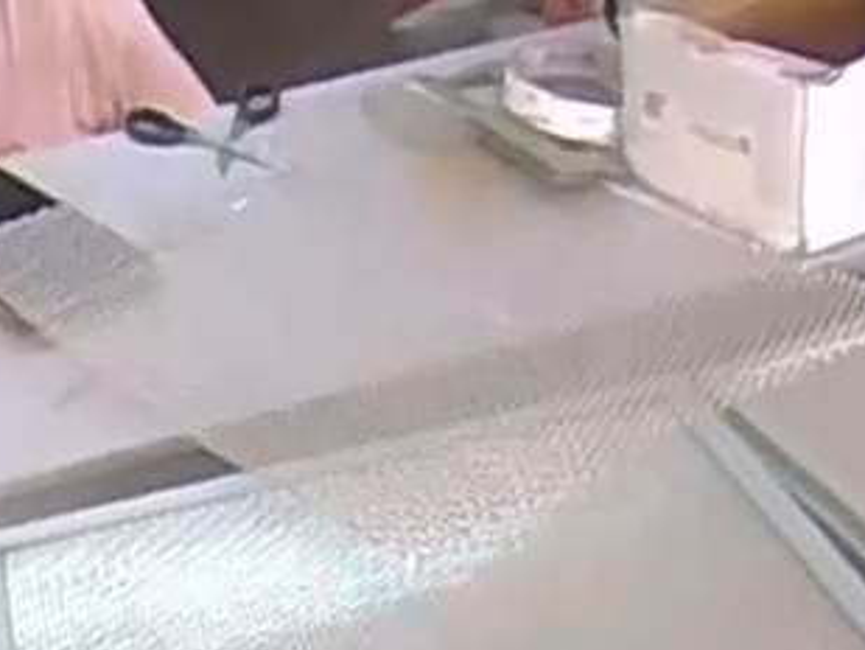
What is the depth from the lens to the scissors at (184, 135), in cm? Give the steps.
Edge pixels: (122, 126), (279, 112)
Physical span across the line of sight ≈ 8.0 cm
Span in the image = √((279 − 122)² + (126 − 112)²) = 158 px
Focal length ≈ 1810 px
Depth = focal length × physical span ÷ span in the image = 1810 × 8.0 ÷ 158 = 91.6 cm
